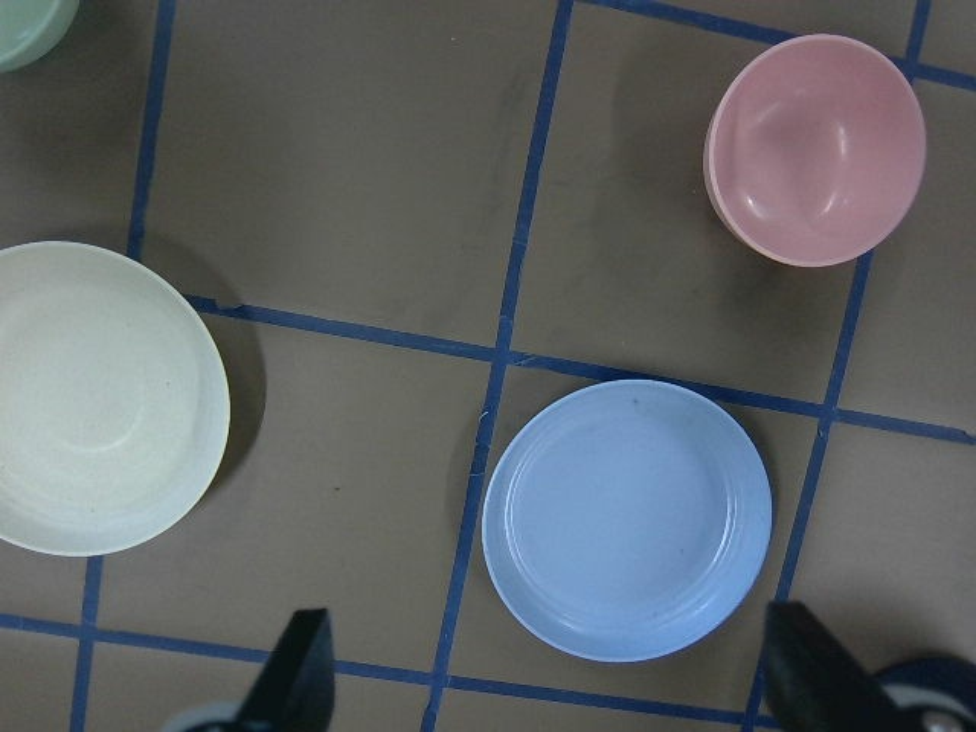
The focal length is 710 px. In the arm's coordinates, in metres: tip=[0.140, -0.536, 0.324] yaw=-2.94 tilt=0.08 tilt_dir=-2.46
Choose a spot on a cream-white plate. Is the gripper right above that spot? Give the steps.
Cream-white plate: pixel (107, 397)
Spot straight below the gripper: (475, 415)
Error right in the image ≈ -0.242 m
Error up in the image ≈ 0.020 m
Image right, in the arm's axes = (cos(yaw), sin(yaw)) = (cos(-2.94), sin(-2.94)) = (-0.980, -0.200)
Image up, in the arm's axes = (-sin(yaw), cos(yaw)) = (0.200, -0.980)
Move = error right * image right + error up * image up = -0.242 * (-0.980, -0.200) + 0.020 * (0.200, -0.980) = (0.241, 0.029) m
New position = tip + move = (0.140, -0.536) + (0.241, 0.029) = (0.381, -0.507) m
Distance to move = sqrt(0.241^2 + 0.029^2) = 0.243 m
Lined up (within 0.02 m)? 0.243 >= 0.02, so no
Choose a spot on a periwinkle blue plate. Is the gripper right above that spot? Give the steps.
Periwinkle blue plate: pixel (626, 519)
Spot straight below the gripper: (475, 415)
Error right in the image ≈ 0.107 m
Error up in the image ≈ -0.078 m
Image right, in the arm's axes = (cos(yaw), sin(yaw)) = (cos(-2.94), sin(-2.94)) = (-0.980, -0.200)
Image up, in the arm's axes = (-sin(yaw), cos(yaw)) = (0.200, -0.980)
Move = error right * image right + error up * image up = 0.107 * (-0.980, -0.200) + (-0.078) * (0.200, -0.980) = (-0.120, 0.055) m
New position = tip + move = (0.140, -0.536) + (-0.120, 0.055) = (0.020, -0.481) m
Distance to move = sqrt((-0.120)^2 + 0.055^2) = 0.132 m
Lined up (within 0.02 m)? 0.132 >= 0.02, so no
